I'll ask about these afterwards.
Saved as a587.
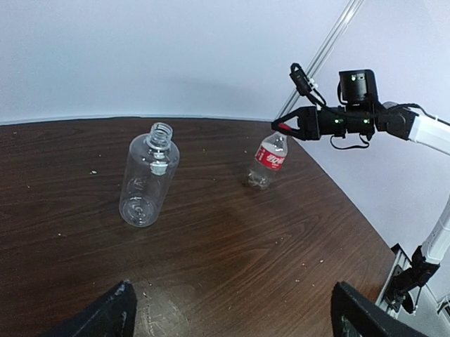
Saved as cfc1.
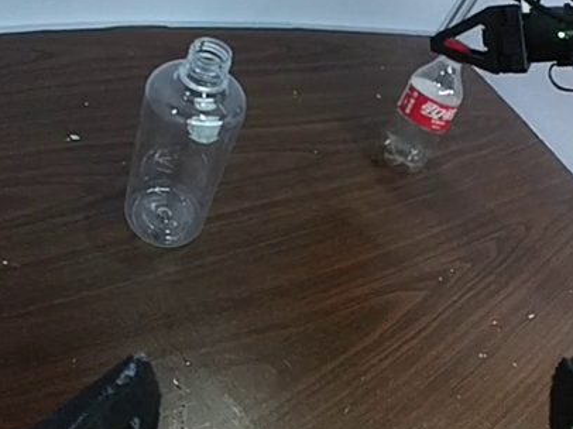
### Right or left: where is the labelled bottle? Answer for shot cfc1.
left

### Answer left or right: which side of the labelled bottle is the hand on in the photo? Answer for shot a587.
right

